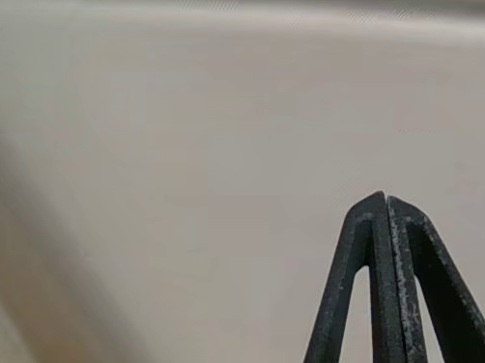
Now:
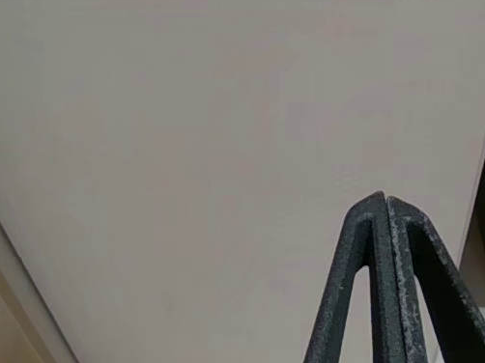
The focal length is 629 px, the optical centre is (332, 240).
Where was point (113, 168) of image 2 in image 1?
[168, 192]
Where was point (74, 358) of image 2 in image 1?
[131, 344]
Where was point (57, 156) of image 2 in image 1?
[106, 174]
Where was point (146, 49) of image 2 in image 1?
[206, 79]
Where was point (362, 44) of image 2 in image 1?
[476, 96]
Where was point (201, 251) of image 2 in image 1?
[263, 276]
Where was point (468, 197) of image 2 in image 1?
out of view
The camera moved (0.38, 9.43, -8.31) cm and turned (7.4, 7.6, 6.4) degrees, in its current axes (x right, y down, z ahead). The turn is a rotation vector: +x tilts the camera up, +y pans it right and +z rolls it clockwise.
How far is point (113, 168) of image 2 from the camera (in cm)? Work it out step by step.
Same point in image 1: (168, 192)
Lens distortion: small
Without the rotation = (168, 192) rotated by (-7.4, -7.6, -6.4) degrees = (75, 297)
Shift in y = 297 - 168 = 129 px
Pixels from centre = 297 - 240 = 57 px
Depth = (focal length · move down - pixels from centre · move ahead) / shift = (629 · 9.43 - 57 · (-8.31)) / 129 = (5931.47 - (-473.67)) / 129 = 6405.14 / 129 = 49.7 cm
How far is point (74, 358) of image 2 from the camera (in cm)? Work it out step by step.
Same point in image 1: (131, 344)
Lens distortion: small
Without the rotation = (131, 344) rotated by (-7.4, -7.6, -6.4) degrees = (45, 467)
Shift in y = 467 - 358 = 109 px
Pixels from centre = 467 - 240 = 227 px
Depth = (focal length · move down - pixels from centre · move ahead) / shift = (629 · 9.43 - 227 · (-8.31)) / 109 = (5931.47 - (-1886.37)) / 109 = 7817.84 / 109 = 71.7 cm
